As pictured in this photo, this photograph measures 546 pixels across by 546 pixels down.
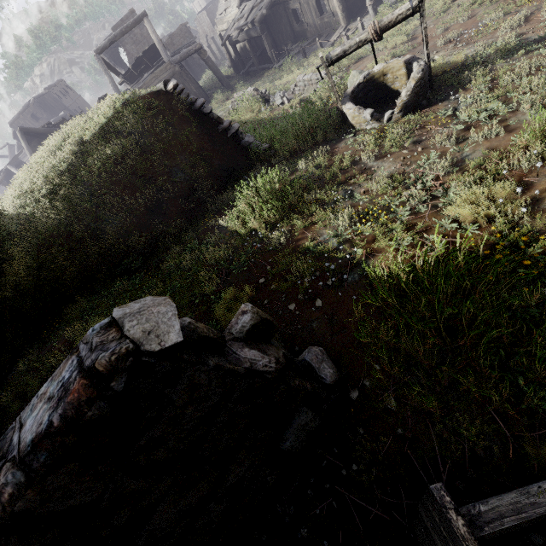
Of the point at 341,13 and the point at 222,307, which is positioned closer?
the point at 222,307

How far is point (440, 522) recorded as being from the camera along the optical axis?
1660mm

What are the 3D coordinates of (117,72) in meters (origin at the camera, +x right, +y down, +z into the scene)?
(-13.70, -17.60, 24.02)

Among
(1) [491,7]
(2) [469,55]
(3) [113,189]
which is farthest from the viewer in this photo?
(1) [491,7]

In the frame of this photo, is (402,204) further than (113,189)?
No

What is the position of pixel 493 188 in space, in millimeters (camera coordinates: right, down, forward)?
(2927, -1127, 3623)

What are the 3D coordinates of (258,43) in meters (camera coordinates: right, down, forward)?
(-1.25, -19.17, 22.84)

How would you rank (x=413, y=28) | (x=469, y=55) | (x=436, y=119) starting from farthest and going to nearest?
(x=413, y=28) > (x=469, y=55) > (x=436, y=119)

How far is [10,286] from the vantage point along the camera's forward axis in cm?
612

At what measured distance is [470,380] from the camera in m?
2.32

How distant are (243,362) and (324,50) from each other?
1992 centimetres

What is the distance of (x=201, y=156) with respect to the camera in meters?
7.21

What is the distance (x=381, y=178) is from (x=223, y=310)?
3.76 meters

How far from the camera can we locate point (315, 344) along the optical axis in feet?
11.1

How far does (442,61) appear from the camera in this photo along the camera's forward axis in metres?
7.90

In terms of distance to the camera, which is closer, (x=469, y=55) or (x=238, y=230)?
(x=238, y=230)

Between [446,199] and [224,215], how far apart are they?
4.60 meters

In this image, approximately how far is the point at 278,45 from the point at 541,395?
27.0 metres

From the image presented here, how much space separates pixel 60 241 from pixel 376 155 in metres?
7.26

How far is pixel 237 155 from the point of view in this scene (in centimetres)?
773

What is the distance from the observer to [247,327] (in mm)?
2047

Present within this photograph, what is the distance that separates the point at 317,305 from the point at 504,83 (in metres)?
6.14

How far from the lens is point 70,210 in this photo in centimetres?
628
